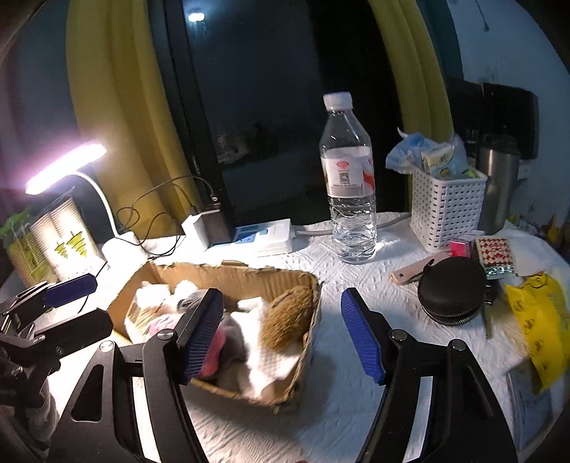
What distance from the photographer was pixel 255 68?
0.59 m

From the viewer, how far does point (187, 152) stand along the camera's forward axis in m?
0.57

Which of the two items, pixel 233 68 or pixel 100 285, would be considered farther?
pixel 233 68

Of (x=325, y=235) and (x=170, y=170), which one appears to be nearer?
(x=325, y=235)

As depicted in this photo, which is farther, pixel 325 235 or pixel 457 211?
pixel 325 235

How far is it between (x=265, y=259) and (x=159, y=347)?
290 mm

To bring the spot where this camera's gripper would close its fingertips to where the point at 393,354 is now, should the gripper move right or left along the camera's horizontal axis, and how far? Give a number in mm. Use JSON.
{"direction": "right", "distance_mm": 42}

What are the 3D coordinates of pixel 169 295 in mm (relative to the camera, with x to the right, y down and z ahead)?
(-136, 76, 233)

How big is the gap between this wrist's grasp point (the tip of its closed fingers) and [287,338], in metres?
0.06

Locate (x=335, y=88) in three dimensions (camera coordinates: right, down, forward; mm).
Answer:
(198, -534, 668)

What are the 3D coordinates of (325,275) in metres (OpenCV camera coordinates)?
(0.061, 0.059, 0.296)

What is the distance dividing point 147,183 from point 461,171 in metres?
0.69

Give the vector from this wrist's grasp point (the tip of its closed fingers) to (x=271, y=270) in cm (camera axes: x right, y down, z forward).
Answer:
(-1.2, 0.2, 9.2)

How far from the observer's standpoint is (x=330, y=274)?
0.30 meters

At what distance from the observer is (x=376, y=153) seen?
30.96 inches

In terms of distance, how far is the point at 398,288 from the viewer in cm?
24.0

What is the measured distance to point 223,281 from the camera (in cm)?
25.2

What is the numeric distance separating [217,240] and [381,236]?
27.7 cm

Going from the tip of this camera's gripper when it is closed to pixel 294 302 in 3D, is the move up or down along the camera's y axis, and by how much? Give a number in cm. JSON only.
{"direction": "down", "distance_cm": 2.1}

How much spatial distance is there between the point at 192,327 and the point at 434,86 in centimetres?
95.7

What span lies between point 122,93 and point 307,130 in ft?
2.07

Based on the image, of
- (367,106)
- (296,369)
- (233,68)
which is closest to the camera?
(296,369)

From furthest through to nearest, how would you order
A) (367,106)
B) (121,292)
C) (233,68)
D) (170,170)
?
(367,106) > (233,68) > (170,170) > (121,292)

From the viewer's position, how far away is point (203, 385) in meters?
0.12

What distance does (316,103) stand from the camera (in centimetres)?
69.1

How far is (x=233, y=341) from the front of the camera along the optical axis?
176 mm

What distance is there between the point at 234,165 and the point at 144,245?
1.381ft
